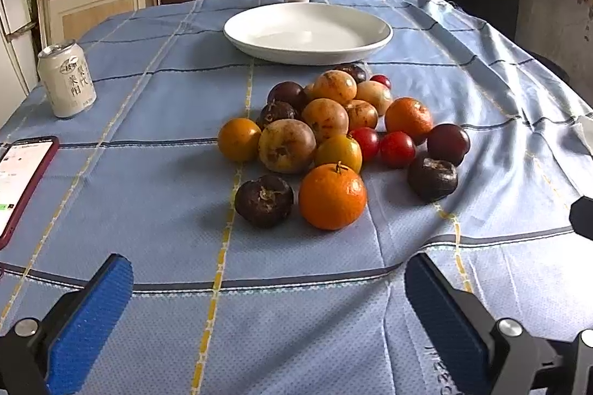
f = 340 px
Is the width of the big orange at (331, 200) smaller than 4 inches? Answer yes or no.
=> yes
Is the wrinkled dark fruit at (265, 200) less wide than 2.5 inches? Answer yes or no.
=> yes
If the white plate at (286, 33) stays put, does the big orange at (331, 200) need a nudge closer to the camera or farther from the camera to meet it?
=> farther
versus the white plate at (286, 33), is the wrinkled dark fruit at (265, 200) farther or closer in camera depth?
=> closer
